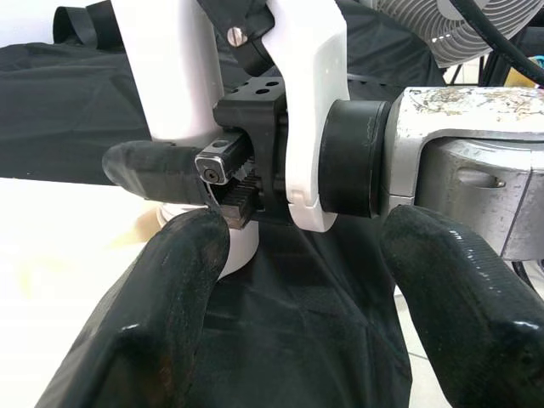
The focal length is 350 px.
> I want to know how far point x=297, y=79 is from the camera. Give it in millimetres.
103
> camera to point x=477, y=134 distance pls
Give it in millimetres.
92
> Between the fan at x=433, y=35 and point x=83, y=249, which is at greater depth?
fan at x=433, y=35
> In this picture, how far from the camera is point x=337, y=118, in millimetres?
114
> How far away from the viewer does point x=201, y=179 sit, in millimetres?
124
